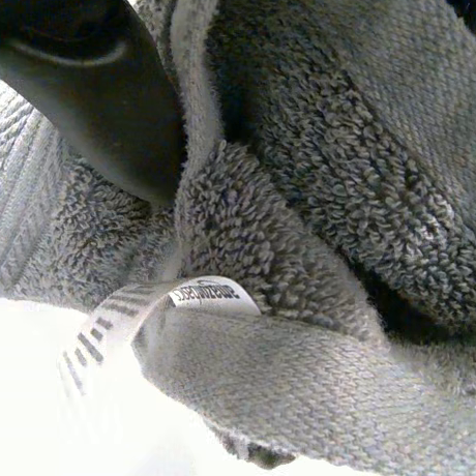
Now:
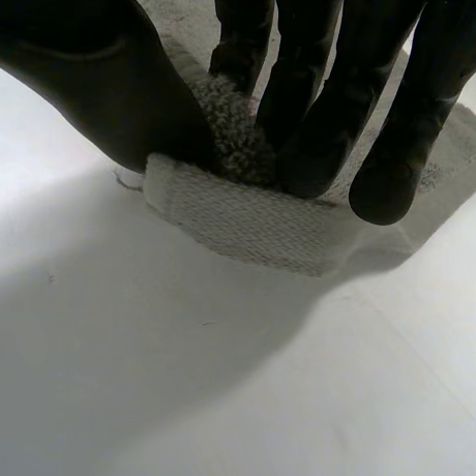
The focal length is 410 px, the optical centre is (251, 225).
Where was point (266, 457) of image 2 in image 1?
out of view
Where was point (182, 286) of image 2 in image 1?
out of view
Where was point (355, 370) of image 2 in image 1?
out of view
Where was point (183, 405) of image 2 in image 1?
out of view
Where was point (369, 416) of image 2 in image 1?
out of view
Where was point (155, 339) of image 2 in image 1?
out of view
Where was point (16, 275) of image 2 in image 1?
out of view
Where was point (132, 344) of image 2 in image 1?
out of view
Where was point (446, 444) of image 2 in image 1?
out of view
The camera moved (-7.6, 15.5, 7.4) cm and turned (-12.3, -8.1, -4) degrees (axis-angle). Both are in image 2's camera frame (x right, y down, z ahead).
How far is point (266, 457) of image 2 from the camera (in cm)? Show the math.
Same point in image 1: out of view, so can't triangulate
Depth by eye ~ 11.3 cm
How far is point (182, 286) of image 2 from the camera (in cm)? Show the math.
Same point in image 1: out of view, so can't triangulate
Depth by eye ~ 13.5 cm
